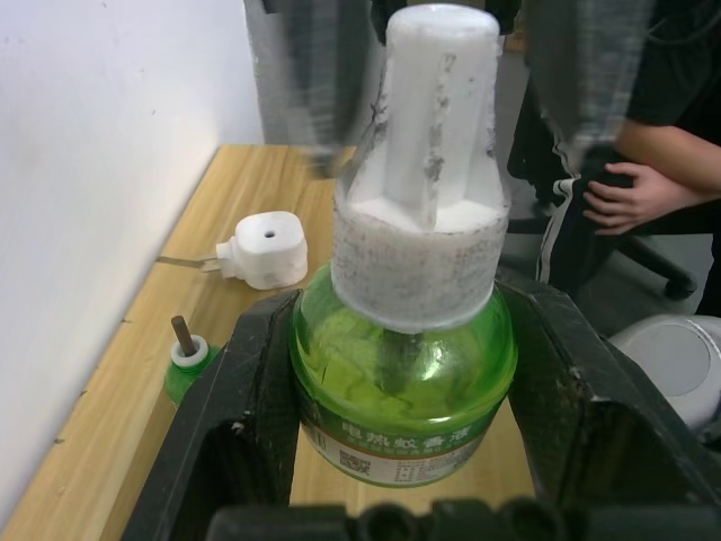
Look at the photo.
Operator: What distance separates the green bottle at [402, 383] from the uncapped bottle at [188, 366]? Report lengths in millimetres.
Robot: around 209 mm
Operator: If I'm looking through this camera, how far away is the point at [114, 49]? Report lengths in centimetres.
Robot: around 31.9 cm
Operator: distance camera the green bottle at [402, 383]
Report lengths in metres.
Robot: around 0.067 m
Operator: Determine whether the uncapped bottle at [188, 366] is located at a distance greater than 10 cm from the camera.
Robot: yes
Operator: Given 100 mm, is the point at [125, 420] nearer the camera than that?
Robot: no
